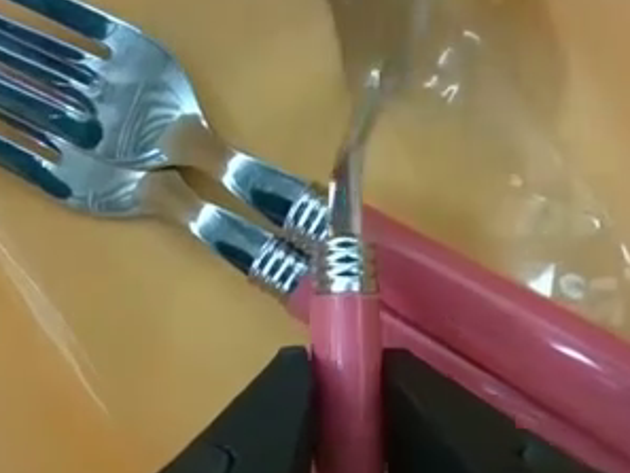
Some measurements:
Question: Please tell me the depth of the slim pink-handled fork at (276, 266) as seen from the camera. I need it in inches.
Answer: It's roughly 4.8 inches from the lens.

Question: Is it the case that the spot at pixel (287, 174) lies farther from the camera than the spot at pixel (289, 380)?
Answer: Yep.

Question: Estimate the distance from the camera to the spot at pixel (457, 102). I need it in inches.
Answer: The depth is 5.1 inches.

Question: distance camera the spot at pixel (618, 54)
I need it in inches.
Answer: Estimated at 5.1 inches.

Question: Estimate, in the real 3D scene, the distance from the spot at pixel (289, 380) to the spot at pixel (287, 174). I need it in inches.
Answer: The distance is about 1.9 inches.

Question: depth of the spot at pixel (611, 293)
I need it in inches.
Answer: About 5.1 inches.

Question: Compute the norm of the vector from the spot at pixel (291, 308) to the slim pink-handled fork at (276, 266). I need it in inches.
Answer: About 0.3 inches apart.

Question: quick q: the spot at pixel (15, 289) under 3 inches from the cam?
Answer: Nope.

